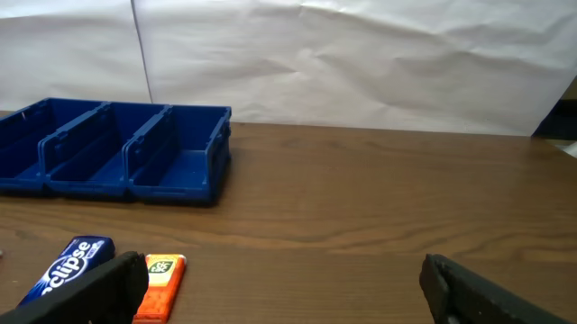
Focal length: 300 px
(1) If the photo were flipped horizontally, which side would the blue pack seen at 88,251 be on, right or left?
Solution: right
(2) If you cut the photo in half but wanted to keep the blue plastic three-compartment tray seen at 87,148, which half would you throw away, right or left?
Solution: right
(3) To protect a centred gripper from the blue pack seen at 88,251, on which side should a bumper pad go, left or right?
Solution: left
